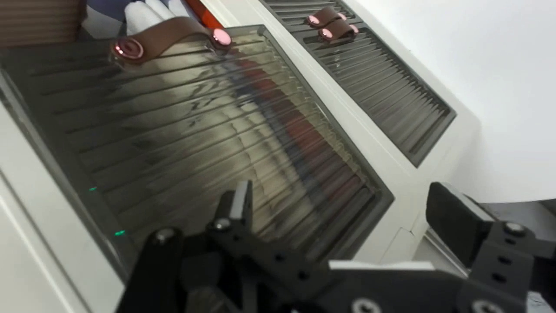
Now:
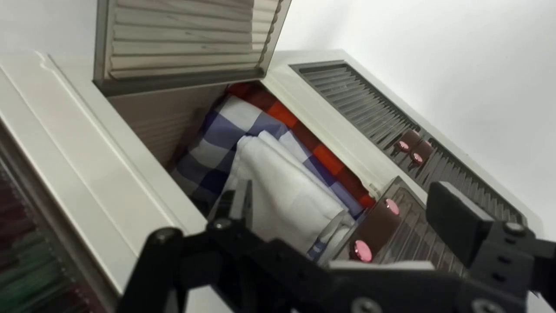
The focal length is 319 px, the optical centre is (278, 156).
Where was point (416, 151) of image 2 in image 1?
[327, 27]
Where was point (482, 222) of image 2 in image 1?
on the gripper
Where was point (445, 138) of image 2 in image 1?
[387, 31]
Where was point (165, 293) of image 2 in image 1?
on the gripper
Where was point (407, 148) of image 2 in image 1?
[317, 23]
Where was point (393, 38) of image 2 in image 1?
out of view
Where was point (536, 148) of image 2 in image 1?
[478, 36]
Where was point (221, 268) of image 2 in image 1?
on the gripper
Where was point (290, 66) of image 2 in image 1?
out of view
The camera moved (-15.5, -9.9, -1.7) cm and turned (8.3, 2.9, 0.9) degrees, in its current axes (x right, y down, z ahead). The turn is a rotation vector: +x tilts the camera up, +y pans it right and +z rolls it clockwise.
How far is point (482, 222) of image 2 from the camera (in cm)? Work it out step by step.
Same point in image 1: it moves with the camera, so can't triangulate
Estimated depth: about 12.4 cm
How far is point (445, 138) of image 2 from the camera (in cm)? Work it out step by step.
Same point in image 1: (387, 31)
Lens distortion: small
Without the rotation = (387, 31) rotated by (-8.3, -2.9, -0.9) degrees = (363, 82)
Disparity in x = 363 - 445 = -82 px
Pixels from centre = 363 - 278 = 85 px
Depth = (focal length * move right - pixels from centre * move ahead) / disparity = (319 * (-15.5) - 85 * (-1.7)) / (-82) = (-4944.5 - (-144.5)) / (-82) = -4800 / (-82) = 58.5 cm
